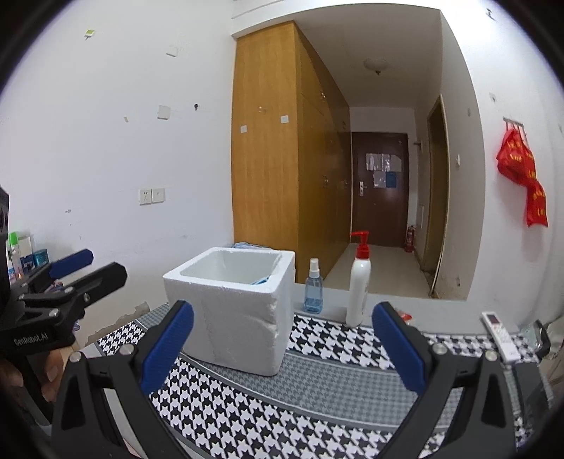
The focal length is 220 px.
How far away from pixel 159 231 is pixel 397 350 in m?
1.34

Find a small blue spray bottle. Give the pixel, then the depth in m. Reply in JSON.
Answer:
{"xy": [313, 288], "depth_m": 0.471}

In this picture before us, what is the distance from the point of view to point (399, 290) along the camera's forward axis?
2016 millimetres

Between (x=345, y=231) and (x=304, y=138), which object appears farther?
(x=345, y=231)

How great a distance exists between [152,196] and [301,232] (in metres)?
1.05

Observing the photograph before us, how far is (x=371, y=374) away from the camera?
281mm

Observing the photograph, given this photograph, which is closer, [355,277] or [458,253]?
[355,277]

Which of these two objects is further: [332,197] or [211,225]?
[332,197]

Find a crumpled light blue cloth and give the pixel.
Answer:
[243, 245]

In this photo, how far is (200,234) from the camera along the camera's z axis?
1.47 m

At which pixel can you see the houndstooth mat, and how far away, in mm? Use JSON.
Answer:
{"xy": [317, 381], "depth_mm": 283}

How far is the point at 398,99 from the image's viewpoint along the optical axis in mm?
2561

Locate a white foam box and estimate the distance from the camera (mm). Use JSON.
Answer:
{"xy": [232, 317], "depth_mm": 275}

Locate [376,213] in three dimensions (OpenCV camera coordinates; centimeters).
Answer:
(166.1, -46.9, 355.1)

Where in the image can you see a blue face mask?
[262, 279]

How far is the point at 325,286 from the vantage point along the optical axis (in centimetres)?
221.9

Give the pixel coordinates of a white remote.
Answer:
(500,335)

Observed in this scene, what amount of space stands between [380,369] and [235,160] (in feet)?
5.57

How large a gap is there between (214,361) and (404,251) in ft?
12.06

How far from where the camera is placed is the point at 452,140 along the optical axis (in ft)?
4.25

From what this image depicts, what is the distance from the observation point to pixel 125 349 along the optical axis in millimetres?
60

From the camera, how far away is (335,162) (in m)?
2.43

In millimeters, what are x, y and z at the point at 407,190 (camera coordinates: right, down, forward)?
(2151, -863, 3205)
